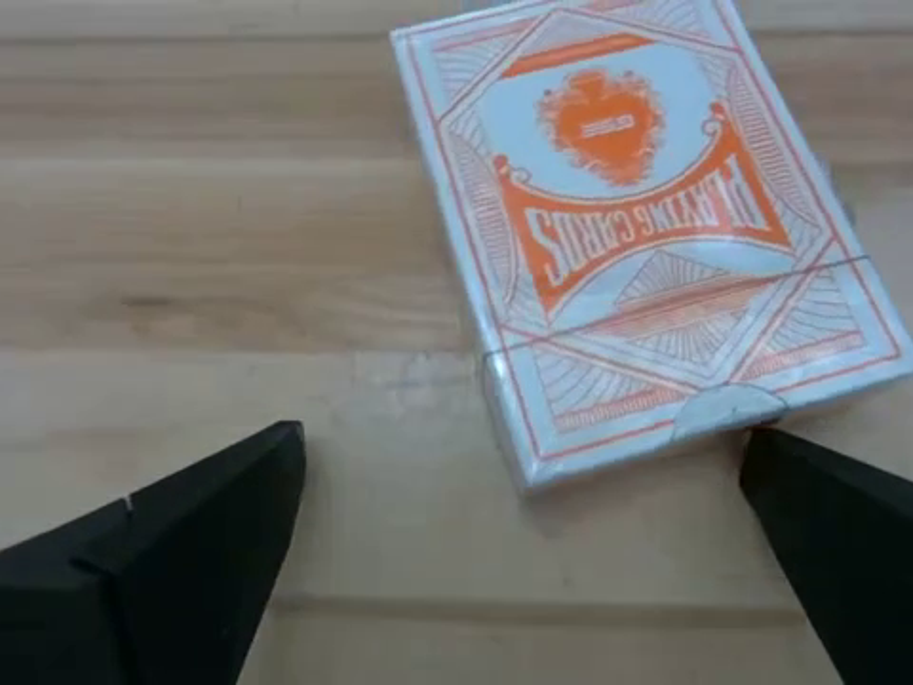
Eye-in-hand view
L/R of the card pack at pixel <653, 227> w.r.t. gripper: right
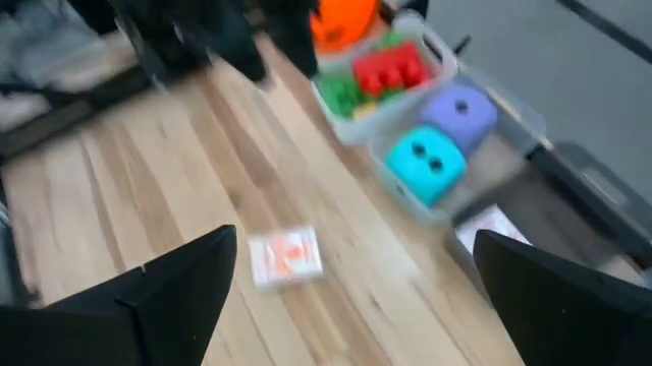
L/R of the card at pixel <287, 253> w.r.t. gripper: left
